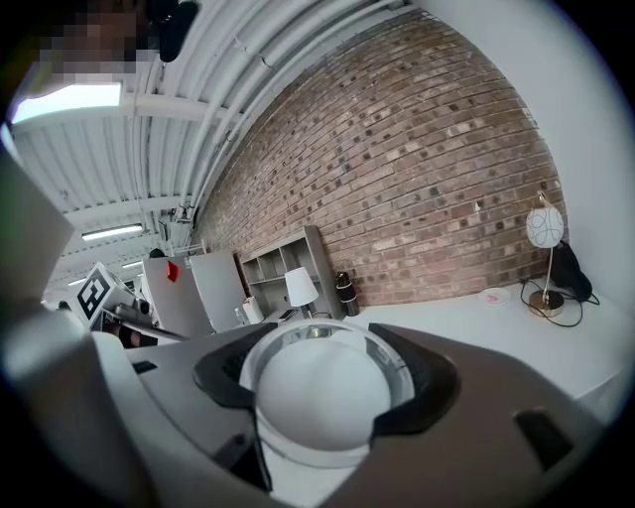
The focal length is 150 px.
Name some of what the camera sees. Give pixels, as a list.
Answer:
- cup [322, 397]

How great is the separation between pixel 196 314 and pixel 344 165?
1901 millimetres

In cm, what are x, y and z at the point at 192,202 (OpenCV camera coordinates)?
(-210.7, -82.4, 200.4)

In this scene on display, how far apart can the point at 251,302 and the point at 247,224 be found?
0.800 metres

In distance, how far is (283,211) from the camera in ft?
3.721

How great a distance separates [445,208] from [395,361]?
757 millimetres

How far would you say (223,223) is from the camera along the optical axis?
6.192 feet

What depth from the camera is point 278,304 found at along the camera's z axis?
1.407 metres

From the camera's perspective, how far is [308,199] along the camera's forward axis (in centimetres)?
97.5

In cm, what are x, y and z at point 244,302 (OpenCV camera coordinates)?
(-64.2, 43.0, 117.9)

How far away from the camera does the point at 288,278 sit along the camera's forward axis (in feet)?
2.491

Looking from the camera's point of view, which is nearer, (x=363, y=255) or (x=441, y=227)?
(x=441, y=227)

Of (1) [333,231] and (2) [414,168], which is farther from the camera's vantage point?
(1) [333,231]

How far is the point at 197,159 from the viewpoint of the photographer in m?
1.388

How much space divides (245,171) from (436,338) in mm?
1769

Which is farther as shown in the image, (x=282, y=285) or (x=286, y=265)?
(x=282, y=285)

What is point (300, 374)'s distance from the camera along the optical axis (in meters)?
0.074

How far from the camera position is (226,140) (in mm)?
1198
